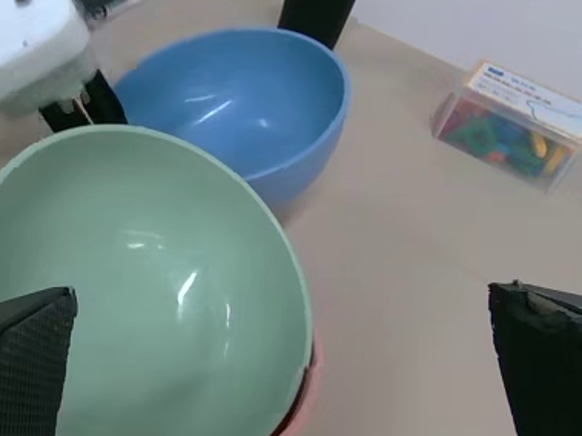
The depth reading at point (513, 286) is 0.10 m.
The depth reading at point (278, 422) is 0.21 m.
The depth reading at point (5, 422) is 0.07 m.
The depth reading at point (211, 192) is 0.26 m.
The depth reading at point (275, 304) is 0.26 m.
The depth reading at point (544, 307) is 0.09 m.
